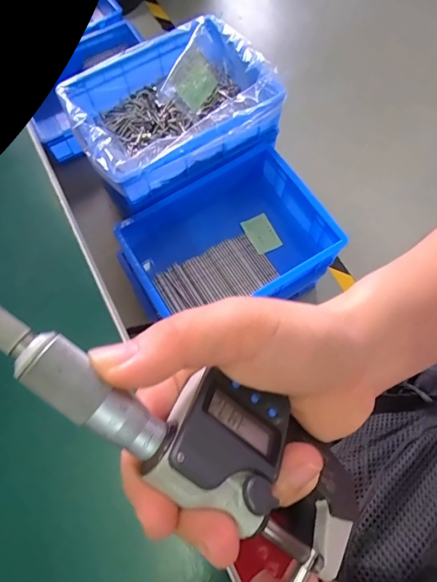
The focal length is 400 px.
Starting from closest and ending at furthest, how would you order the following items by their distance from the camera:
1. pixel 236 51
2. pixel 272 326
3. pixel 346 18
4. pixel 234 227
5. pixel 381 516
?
1. pixel 272 326
2. pixel 381 516
3. pixel 236 51
4. pixel 234 227
5. pixel 346 18

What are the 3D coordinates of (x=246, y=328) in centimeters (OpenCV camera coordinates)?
(1.0, 1.3, 13.7)

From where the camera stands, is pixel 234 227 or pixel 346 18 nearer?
pixel 234 227

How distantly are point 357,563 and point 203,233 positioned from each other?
2.533ft

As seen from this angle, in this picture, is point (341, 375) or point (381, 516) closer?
point (341, 375)

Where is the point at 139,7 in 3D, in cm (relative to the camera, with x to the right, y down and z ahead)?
(-23.1, -82.4, 116.9)

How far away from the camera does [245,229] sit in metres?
0.914

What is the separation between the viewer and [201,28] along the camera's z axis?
2.725 ft

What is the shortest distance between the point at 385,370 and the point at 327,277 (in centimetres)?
88.5

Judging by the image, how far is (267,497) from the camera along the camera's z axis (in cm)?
13.6

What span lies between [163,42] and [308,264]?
54.9cm

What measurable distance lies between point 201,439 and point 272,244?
0.816 meters

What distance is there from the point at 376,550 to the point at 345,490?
0.469ft

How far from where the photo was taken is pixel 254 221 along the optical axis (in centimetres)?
91.4

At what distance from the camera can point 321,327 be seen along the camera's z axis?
14.7 cm

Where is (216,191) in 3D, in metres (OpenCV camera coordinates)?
(-0.006, -0.228, 0.921)

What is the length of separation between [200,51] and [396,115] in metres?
0.893

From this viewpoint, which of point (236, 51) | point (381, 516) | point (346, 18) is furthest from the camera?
point (346, 18)

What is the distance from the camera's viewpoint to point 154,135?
0.869 m

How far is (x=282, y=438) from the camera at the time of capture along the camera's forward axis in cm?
15.5

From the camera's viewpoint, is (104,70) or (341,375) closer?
(341,375)

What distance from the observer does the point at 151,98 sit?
889 mm

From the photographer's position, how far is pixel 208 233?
962 millimetres
